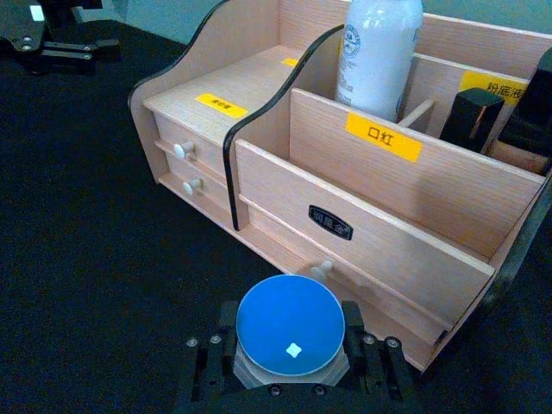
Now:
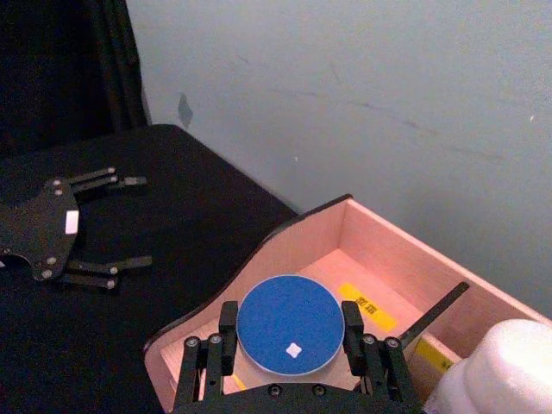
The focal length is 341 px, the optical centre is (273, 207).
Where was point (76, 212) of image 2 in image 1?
[38, 6]
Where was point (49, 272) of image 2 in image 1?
[28, 47]
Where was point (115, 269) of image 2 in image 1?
[87, 47]
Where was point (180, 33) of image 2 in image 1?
out of view
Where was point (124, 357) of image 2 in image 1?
[111, 162]
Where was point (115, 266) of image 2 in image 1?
[87, 46]
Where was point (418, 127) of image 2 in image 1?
out of view
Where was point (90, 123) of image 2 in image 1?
hidden
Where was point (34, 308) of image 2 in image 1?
[16, 148]
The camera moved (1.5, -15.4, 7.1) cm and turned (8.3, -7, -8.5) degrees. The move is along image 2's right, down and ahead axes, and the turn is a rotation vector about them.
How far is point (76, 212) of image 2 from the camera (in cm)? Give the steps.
Match in image 1: (38, 6)
Lens distortion: small
With the camera's turn undone = (38, 6) rotated by (-8.3, 7, 8.5) degrees = (133, 53)
Shift in y = 53 − 212 = -159 px
Pixels from centre = 53 − 207 = -154 px
Depth = (focal length × move down − pixels from centre × move ahead) / shift = (341 × (-15.4) − (-154) × 7.1) / (-159) = (-5251.4 − (-1093.4)) / (-159) = -4158 / (-159) = 26.2 cm
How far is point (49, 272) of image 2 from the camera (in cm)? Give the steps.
Match in image 1: (28, 47)
Lens distortion: small
With the camera's turn undone = (28, 47) rotated by (-8.3, 7, 8.5) degrees = (117, 86)
Shift in y = 86 − 272 = -186 px
Pixels from centre = 86 − 207 = -121 px
Depth = (focal length × move down − pixels from centre × move ahead) / shift = (341 × (-15.4) − (-121) × 7.1) / (-186) = (-5251.4 − (-859.1)) / (-186) = -4392.3 / (-186) = 23.6 cm
